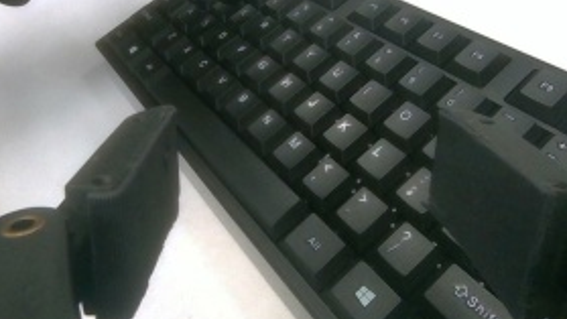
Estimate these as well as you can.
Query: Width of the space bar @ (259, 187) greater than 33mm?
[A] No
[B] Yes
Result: A
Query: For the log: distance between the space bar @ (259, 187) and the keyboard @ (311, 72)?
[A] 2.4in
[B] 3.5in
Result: A
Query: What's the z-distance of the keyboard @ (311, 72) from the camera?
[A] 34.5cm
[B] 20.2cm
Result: B
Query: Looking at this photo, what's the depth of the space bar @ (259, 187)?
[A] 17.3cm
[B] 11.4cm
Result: A
